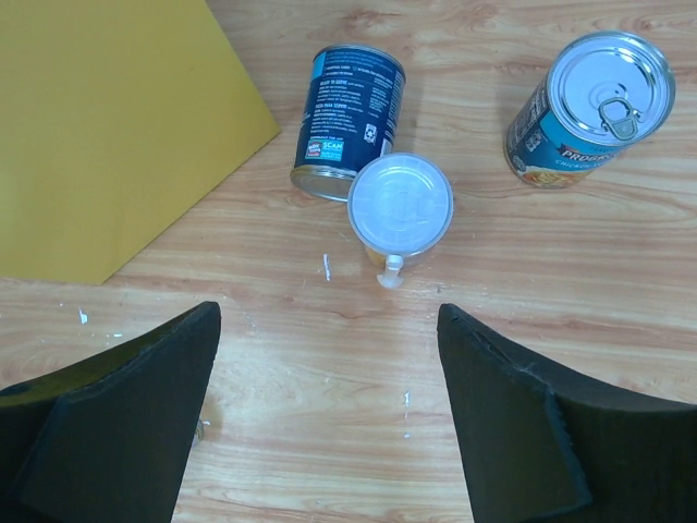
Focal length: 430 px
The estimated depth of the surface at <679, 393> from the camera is 0.369 m.
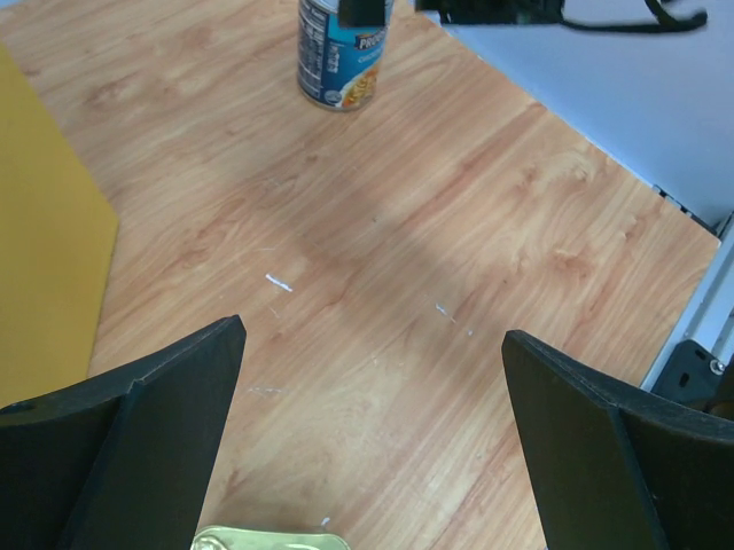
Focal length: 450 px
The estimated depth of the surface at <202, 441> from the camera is 0.118 m.
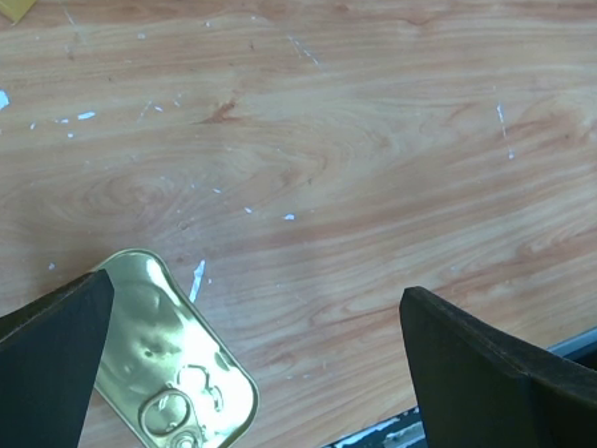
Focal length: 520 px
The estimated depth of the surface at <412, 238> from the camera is 0.348 m.
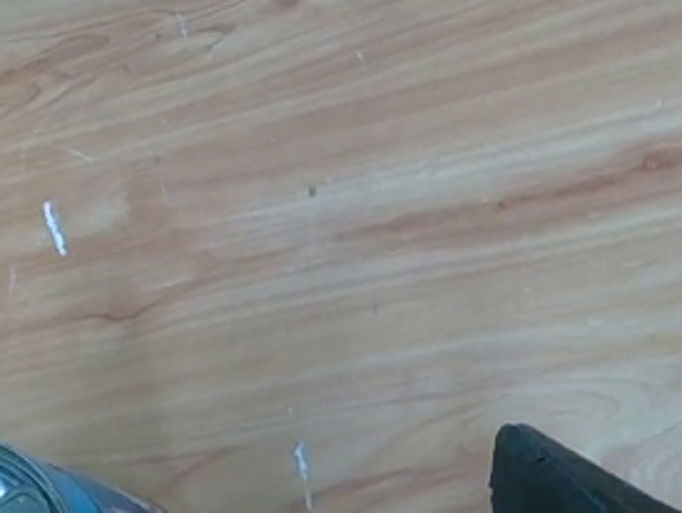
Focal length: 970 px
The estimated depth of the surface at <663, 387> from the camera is 0.333 m.
